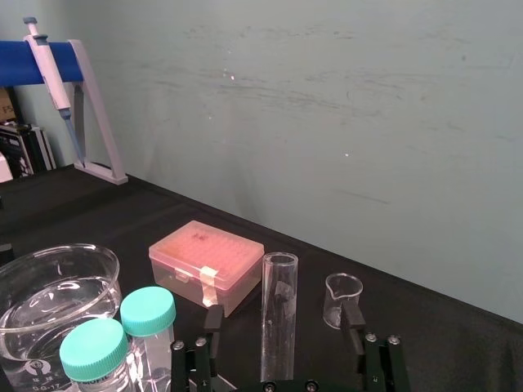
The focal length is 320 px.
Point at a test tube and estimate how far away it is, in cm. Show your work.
Pixel: (280, 265)
Edges: (262, 316), (295, 317)
Span in the image = √((295 − 262)² + (317 − 316)²) = 33 px
Real span ≈ 1.7 cm
Distance from the camera = focal length × real span ÷ span in the image = 320 × 1.7 ÷ 33 = 16.5 cm
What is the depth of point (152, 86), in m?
0.991
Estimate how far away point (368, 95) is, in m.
0.639
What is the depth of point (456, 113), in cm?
56.5
